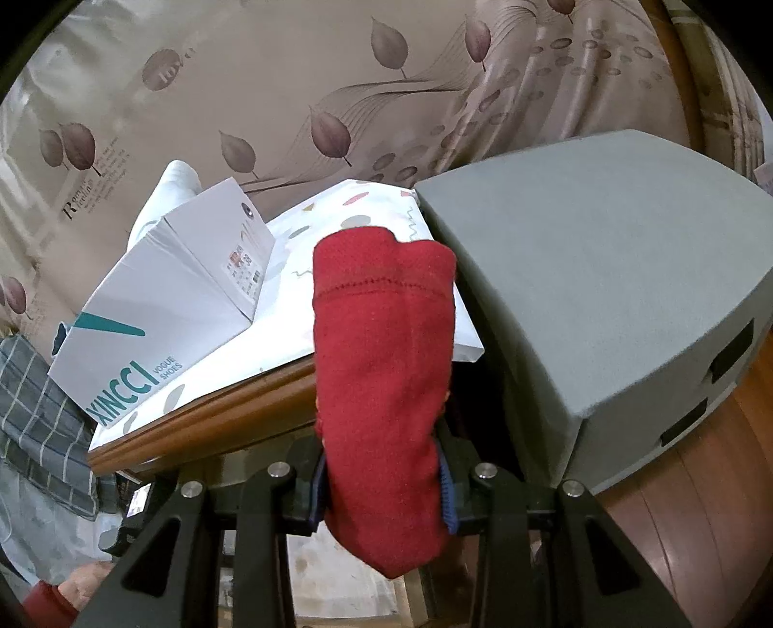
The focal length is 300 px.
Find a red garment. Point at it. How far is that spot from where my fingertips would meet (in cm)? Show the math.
Where the fingertips would meet: at (383, 415), depth ≈ 12.9 cm
Red garment: at (382, 293), depth ≈ 8.8 cm
Forward = object depth - fingertip depth = 8.8 - 12.9 = -4.1 cm
Right of the fingertips ≈ -0.1 cm
Down from the fingertips ≈ -4.9 cm
Distance = √(forward² + right² + down²) = √((-4.1)² + (-0.1)² + (-4.9)²) = 6.4 cm
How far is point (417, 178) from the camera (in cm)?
46.6
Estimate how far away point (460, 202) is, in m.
0.30
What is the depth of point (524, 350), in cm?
14.9
